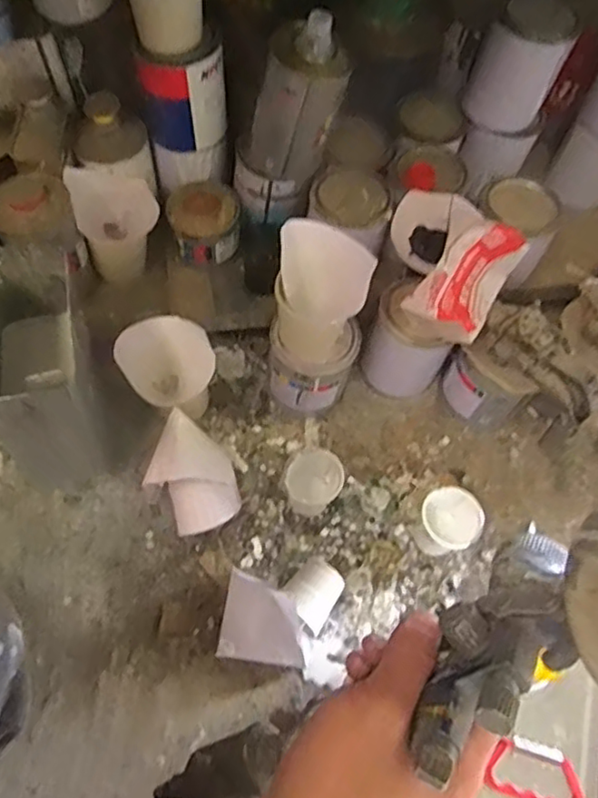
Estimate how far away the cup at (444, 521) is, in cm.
73.9
